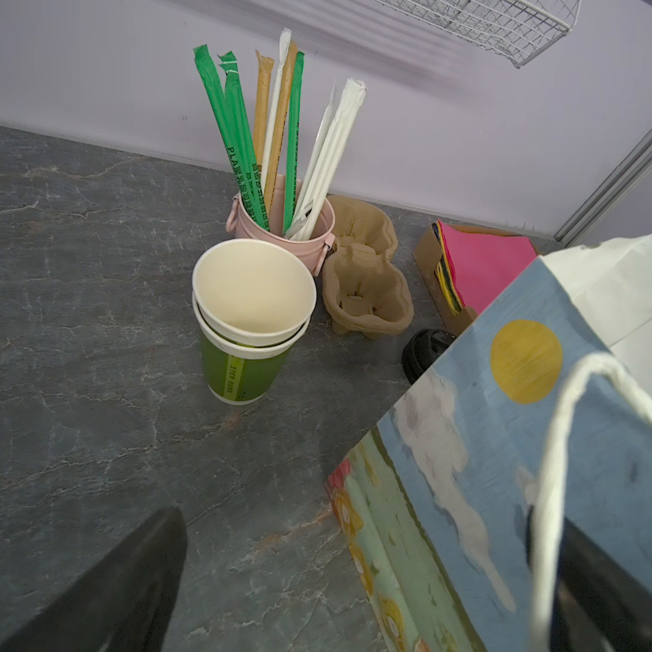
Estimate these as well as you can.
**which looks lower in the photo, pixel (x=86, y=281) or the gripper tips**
In the photo, the gripper tips appear lower than pixel (x=86, y=281).

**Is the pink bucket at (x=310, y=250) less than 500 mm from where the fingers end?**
yes

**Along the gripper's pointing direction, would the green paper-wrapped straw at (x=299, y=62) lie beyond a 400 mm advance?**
no

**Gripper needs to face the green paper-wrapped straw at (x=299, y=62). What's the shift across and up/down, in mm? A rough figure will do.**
Just 40 mm to the left and 136 mm up.

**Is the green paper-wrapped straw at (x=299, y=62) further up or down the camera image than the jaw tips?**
The green paper-wrapped straw at (x=299, y=62) is further up in the camera image.

